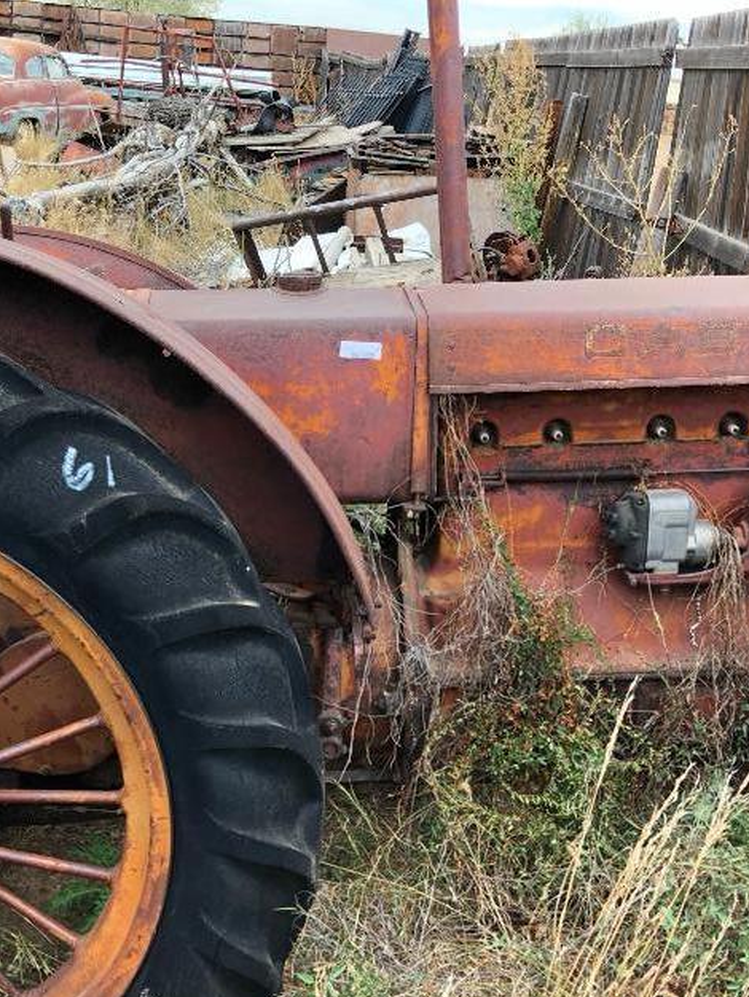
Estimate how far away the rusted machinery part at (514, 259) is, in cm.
489.8
